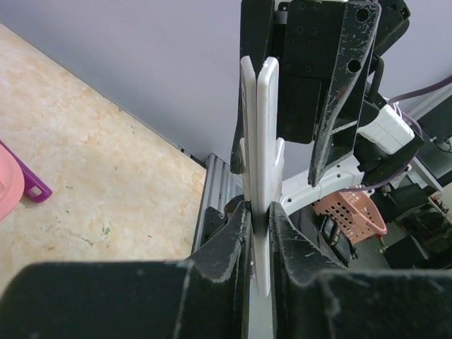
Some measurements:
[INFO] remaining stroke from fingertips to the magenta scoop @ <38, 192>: 16.0 cm
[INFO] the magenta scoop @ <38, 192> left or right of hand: left
